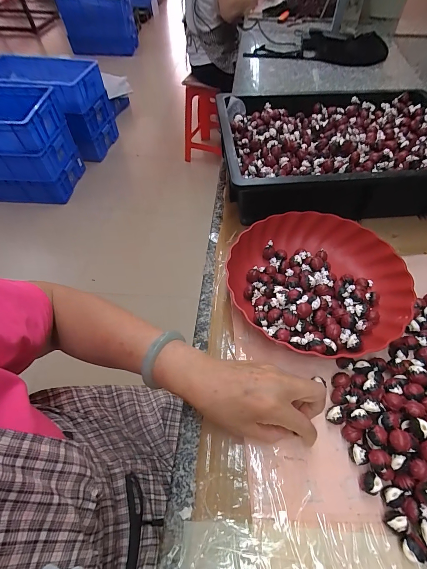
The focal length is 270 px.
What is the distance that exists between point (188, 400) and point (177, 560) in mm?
145

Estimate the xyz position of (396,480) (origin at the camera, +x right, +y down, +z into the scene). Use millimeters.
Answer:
(184, 198, 237)

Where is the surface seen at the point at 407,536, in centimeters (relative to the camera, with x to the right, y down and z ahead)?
(17.7, 23.0, 20.7)

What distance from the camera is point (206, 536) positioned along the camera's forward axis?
228 mm

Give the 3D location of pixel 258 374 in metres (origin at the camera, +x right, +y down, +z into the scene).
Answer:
(0.045, 0.090, 0.251)

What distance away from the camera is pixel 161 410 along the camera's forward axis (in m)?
0.39

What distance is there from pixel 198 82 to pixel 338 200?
1.84 meters

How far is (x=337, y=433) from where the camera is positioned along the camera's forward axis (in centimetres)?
27.8

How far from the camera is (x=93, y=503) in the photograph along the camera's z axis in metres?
0.21

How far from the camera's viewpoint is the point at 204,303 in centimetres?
40.9

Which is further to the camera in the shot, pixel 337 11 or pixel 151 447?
pixel 337 11

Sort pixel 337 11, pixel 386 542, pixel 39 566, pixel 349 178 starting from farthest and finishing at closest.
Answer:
pixel 337 11, pixel 349 178, pixel 386 542, pixel 39 566

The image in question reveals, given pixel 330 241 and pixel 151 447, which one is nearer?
pixel 151 447

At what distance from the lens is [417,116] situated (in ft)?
1.95

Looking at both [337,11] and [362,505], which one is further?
[337,11]

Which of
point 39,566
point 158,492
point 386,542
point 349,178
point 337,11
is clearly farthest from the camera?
point 337,11

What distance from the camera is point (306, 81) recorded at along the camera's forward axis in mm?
1006

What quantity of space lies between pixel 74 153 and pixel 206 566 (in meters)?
2.36

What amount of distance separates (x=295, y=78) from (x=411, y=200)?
75.4 cm

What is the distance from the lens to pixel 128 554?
0.841 ft

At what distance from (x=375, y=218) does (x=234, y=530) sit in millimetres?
530

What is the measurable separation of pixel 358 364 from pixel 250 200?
0.29m

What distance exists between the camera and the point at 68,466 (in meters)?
0.20
